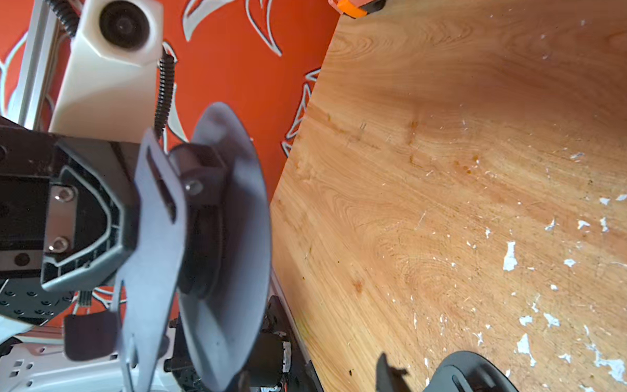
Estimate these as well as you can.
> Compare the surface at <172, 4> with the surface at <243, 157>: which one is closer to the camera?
surface at <243, 157>
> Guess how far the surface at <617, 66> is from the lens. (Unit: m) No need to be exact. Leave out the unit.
0.21
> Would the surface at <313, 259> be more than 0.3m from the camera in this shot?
Yes
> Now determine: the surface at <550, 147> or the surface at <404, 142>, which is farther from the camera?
surface at <404, 142>
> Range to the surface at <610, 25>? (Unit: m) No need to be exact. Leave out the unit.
0.22
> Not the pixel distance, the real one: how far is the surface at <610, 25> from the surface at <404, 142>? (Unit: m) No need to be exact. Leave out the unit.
0.19
